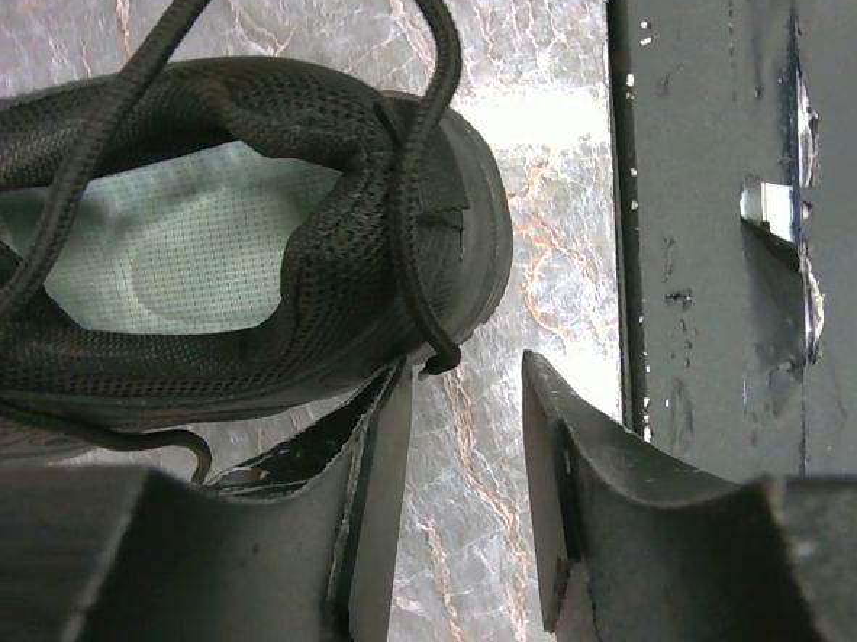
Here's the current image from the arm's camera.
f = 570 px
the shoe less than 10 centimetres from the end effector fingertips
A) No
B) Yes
B

